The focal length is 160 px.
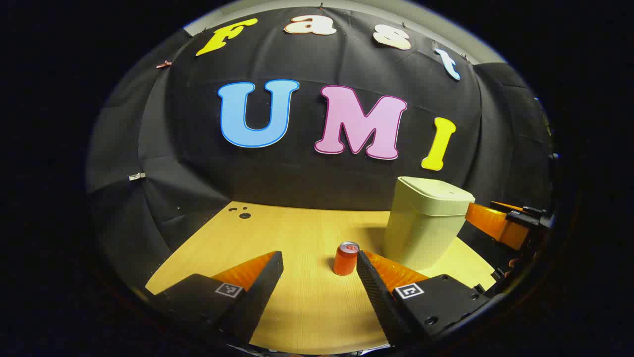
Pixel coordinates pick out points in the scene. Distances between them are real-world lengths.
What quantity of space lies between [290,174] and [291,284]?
1.603 ft

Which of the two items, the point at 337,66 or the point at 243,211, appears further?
the point at 243,211

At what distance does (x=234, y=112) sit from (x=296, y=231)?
24.45 inches

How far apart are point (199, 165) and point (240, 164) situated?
0.830ft

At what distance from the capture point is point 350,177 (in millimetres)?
670

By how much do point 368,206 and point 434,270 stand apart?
46.7 cm

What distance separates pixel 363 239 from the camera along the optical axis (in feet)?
1.842

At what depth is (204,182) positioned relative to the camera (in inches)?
27.12

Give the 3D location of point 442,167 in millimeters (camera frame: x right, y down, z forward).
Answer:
(642, -103, 625)

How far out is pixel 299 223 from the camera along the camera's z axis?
0.656 m

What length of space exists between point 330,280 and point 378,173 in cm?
51.3

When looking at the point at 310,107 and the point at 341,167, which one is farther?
the point at 341,167

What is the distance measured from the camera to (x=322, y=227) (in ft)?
2.089

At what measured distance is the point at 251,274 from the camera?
0.099m

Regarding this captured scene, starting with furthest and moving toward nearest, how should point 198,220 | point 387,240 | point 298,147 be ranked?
point 198,220, point 298,147, point 387,240

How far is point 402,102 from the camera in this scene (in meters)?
0.504

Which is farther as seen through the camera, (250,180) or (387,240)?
(250,180)

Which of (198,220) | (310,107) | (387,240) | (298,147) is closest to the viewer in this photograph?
(387,240)

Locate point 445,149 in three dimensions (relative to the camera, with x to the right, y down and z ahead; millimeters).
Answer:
(636, -198, 584)

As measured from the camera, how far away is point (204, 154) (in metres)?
0.625

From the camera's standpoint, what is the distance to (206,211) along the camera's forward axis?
71.4 centimetres

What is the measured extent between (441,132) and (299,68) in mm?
708

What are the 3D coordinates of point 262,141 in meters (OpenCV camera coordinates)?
(-0.225, -0.204, 0.599)
